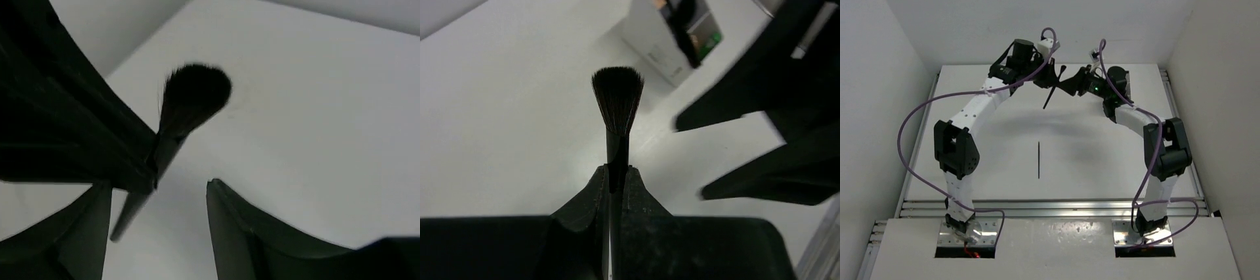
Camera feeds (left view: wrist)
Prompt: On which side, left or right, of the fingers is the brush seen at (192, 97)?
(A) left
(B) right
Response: (B) right

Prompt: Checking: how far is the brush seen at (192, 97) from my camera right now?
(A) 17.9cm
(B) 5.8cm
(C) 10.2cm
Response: (C) 10.2cm

